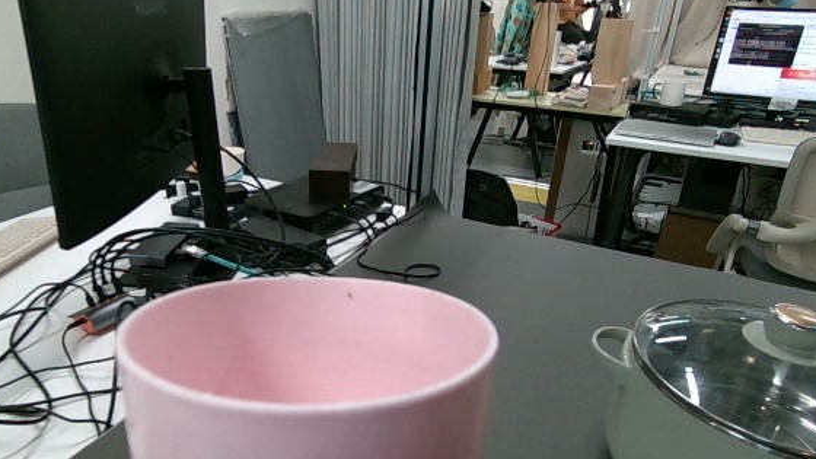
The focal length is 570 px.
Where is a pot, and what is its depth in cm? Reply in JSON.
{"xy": [713, 418], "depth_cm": 43.8}
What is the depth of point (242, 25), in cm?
205.3
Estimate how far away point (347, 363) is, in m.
0.137
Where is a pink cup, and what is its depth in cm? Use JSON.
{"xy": [305, 411], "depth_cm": 7.5}
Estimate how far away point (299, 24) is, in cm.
234.3
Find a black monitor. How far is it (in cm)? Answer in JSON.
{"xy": [114, 35], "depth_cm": 72.6}
